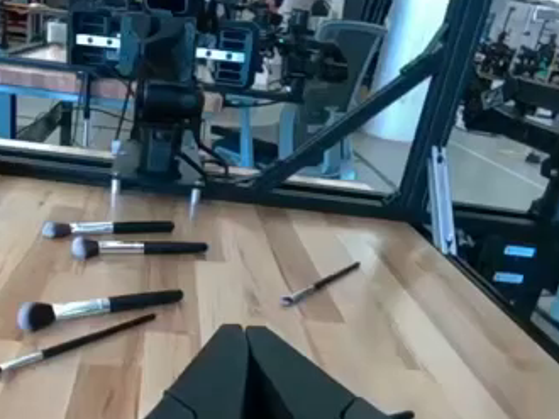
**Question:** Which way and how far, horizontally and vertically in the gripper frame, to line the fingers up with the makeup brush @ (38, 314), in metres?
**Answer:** left 0.136 m / down 0.127 m

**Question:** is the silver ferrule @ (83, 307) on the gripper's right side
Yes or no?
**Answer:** no

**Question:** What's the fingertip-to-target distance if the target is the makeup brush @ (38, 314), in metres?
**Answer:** 0.338 m

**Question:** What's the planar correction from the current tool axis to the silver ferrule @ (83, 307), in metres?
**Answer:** left 0.107 m / down 0.132 m

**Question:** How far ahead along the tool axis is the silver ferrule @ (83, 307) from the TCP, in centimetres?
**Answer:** 30.7 cm

